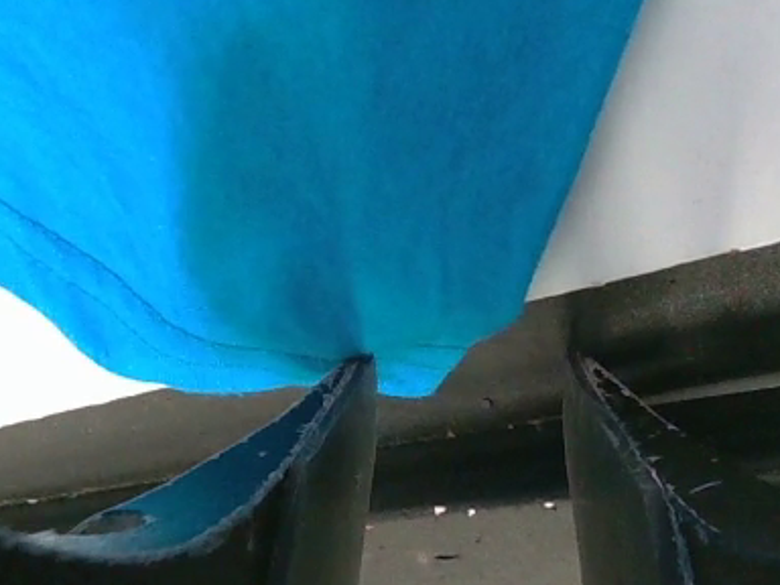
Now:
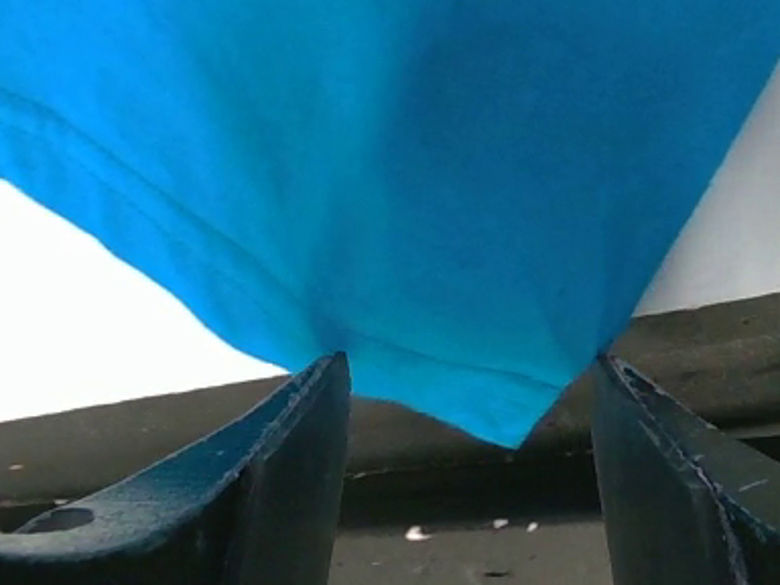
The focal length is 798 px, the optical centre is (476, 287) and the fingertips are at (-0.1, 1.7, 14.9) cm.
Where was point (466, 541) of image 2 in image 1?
[409, 528]
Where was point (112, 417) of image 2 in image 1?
[57, 426]
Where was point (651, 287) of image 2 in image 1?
[551, 264]
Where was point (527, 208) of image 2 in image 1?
[398, 194]
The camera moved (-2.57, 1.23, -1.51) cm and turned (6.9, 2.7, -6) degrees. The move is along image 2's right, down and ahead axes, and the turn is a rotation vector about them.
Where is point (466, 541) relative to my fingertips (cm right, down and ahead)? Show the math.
Match in image 1: (409, 528)
Lens distortion: small
With the camera's turn undone = (409, 528) rotated by (-6.9, -2.7, 6) degrees = (336, 628)
Disparity in x = 336 - 466 = -130 px
Pixels from centre = 336 - 476 = -140 px
Depth = (focal length · move right - pixels from centre · move ahead) / disparity = (798 · (-2.57) - (-140) · (-1.51)) / (-130) = (-2050.86 - 211.4) / (-130) = -2262.26 / (-130) = 17.4 cm
Right of the camera = (x - centre x) · depth / focal length = (466 - 476) · 17.4 / 798 = -0.2 cm
Down from the camera = (y - centre y) · depth / focal length = (541 - 287) · 17.4 / 798 = 5.5 cm
Offset = (right, down, depth) - fingertips = (-0.2, 5.5, 17.4) - (-0.1, 1.7, 14.9) = (-0.1, 3.8, 2.5) cm
Would closing now pinch that exact spot? no
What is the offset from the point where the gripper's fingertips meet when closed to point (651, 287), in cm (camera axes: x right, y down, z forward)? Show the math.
Match in image 1: (551, 264)
Lens distortion: small
With the camera's turn undone = (551, 264) rotated by (-6.9, -2.7, 6) degrees = (510, 366)
Disparity in x = 510 - 651 = -141 px
Pixels from centre = 510 - 476 = 34 px
Depth = (focal length · move right - pixels from centre · move ahead) / disparity = (798 · (-2.57) - 34 · (-1.51)) / (-141) = (-2050.86 - (-51.34)) / (-141) = -1999.52 / (-141) = 14.2 cm
Right of the camera = (x - centre x) · depth / focal length = (651 - 476) · 14.2 / 798 = 3.1 cm
Down from the camera = (y - centre y) · depth / focal length = (287 - 287) · 14.2 / 798 = 0.0 cm
Offset = (right, down, depth) - fingertips = (3.1, 0.0, 14.2) - (-0.1, 1.7, 14.9) = (3.2, -1.7, -0.7) cm
Would closing now pinch that exact spot? maybe
